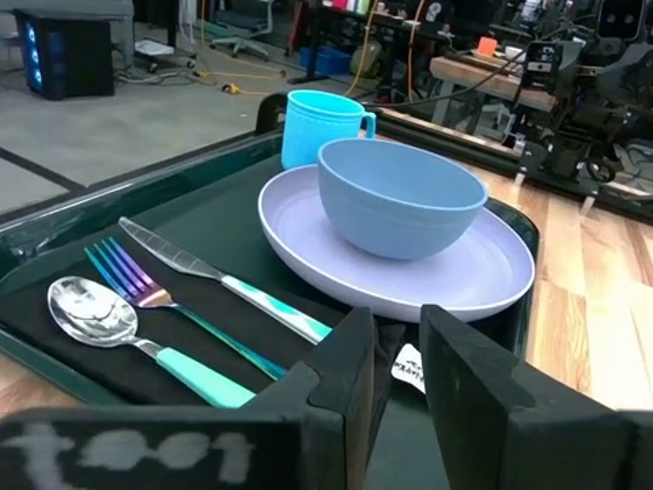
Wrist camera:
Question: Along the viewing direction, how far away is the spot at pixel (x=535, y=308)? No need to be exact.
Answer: roughly 15 in

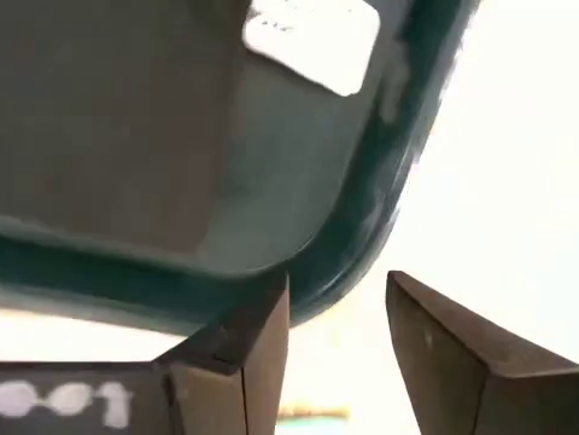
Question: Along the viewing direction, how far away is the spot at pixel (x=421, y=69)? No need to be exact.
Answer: roughly 6 in

